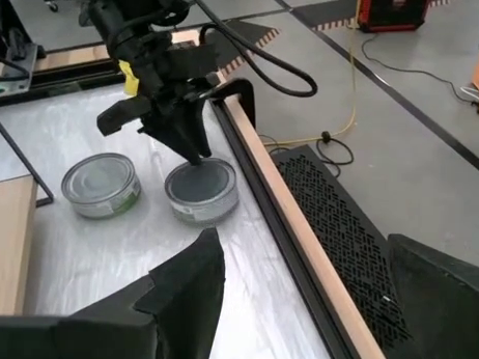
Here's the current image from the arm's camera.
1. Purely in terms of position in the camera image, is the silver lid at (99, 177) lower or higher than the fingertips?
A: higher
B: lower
A: higher
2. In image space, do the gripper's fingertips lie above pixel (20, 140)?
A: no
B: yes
A: no
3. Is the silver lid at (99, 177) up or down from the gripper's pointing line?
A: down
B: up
A: down
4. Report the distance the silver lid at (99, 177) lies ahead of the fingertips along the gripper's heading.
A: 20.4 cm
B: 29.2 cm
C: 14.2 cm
B: 29.2 cm
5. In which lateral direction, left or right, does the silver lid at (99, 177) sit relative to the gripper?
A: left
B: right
A: left
